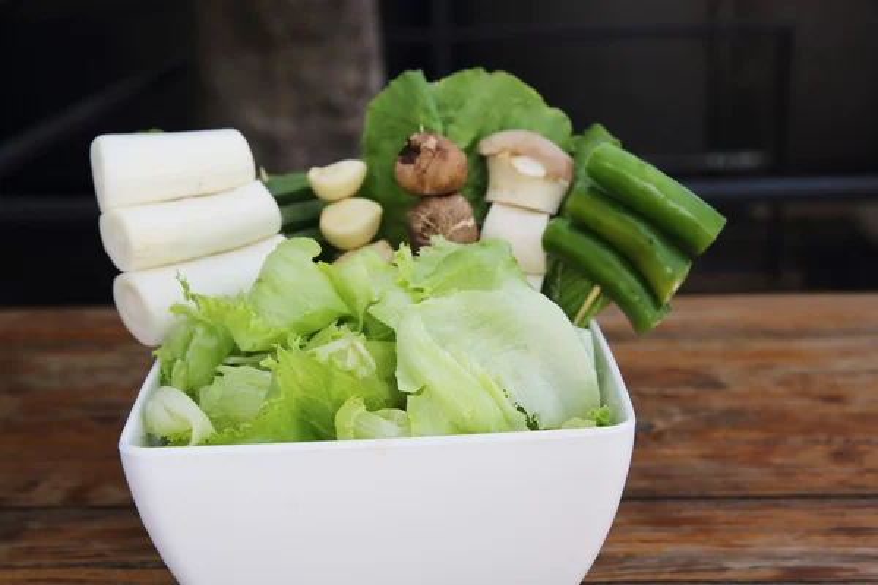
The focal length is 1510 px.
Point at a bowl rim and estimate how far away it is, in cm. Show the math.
Position in the image: (378, 443)
Endpoints: (119, 448), (632, 408)
Size in the image = sqrt((632 - 119)^2 + (448 - 408)^2) = 515 px
Physical size ≈ 15.0 cm
Depth = focal length * physical size / size in the image = 1510 * 15.0 / 515 = 44.0 cm
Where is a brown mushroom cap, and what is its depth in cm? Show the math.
Position in the image: (531, 151)
Endpoints: (488, 136), (572, 167)
Size in the image = sqrt((572 - 488)^2 + (167 - 136)^2) = 90 px
Physical size ≈ 3.4 cm
Depth = focal length * physical size / size in the image = 1510 * 3.4 / 90 = 57.0 cm
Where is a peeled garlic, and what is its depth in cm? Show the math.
Position in the image: (350, 223)
Endpoints: (321, 231), (382, 212)
Size in the image = sqrt((382 - 321)^2 + (231 - 212)^2) = 64 px
Physical size ≈ 2.5 cm
Depth = focal length * physical size / size in the image = 1510 * 2.5 / 64 = 59.0 cm
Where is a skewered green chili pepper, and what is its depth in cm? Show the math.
Position in the image: (656, 196)
Endpoints: (591, 152), (716, 237)
Size in the image = sqrt((716 - 591)^2 + (237 - 152)^2) = 151 px
Physical size ≈ 5.4 cm
Depth = focal length * physical size / size in the image = 1510 * 5.4 / 151 = 54.0 cm
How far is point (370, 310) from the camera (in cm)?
47.8
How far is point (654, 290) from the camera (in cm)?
54.8
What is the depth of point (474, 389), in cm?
44.0
